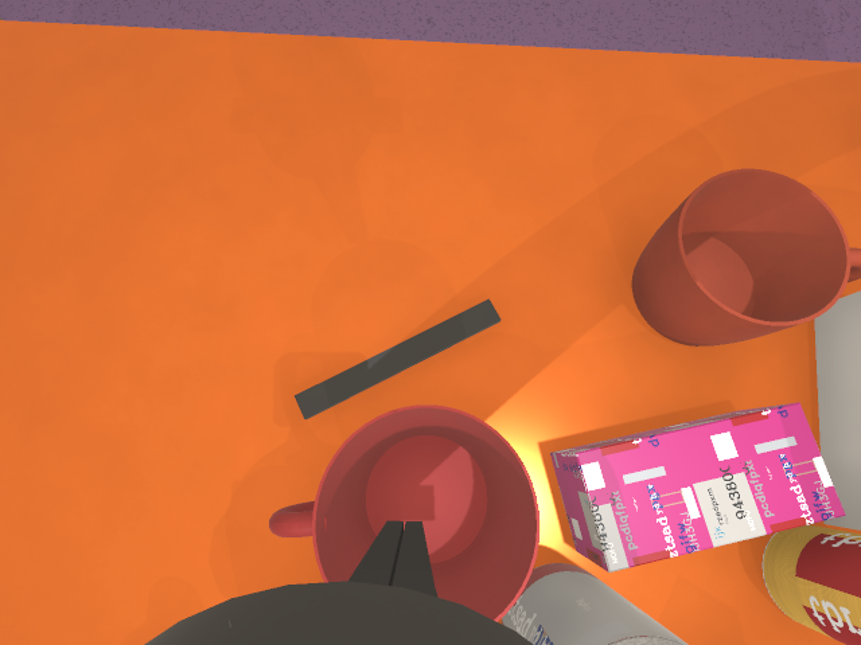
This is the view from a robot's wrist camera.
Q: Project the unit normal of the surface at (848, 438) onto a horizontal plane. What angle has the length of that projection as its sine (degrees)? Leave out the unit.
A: 90
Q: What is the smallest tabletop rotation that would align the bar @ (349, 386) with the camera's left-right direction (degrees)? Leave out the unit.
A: 27
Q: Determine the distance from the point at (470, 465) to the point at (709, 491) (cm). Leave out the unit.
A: 12
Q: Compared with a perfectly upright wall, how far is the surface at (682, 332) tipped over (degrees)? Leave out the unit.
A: 6
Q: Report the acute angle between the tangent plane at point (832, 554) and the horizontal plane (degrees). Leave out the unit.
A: 90
